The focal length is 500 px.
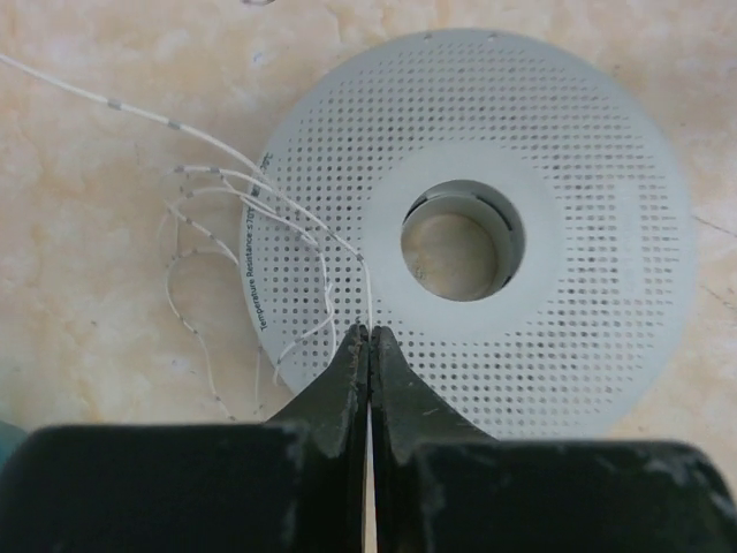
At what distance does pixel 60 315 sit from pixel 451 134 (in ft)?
0.81

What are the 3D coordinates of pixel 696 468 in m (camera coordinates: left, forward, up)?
(-0.022, 0.034, -0.013)

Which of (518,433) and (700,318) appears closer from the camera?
(518,433)

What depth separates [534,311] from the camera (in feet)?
0.70

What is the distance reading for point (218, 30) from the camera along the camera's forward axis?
309mm

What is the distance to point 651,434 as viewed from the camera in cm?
26.7

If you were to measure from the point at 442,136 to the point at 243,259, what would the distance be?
105mm

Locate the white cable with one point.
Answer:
(106,101)

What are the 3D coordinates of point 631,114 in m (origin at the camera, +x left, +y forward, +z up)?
(-0.118, 0.220, 0.072)

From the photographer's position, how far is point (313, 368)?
0.708 ft

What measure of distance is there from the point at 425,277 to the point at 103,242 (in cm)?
19.3

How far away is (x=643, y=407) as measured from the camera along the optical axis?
0.27 metres

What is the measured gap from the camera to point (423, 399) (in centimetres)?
9.4

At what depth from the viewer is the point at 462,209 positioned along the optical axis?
0.889ft

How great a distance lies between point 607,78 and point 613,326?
111 mm

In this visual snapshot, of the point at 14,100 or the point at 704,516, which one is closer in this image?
the point at 704,516

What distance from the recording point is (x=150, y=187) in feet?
0.98

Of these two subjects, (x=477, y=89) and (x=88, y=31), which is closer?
(x=477, y=89)
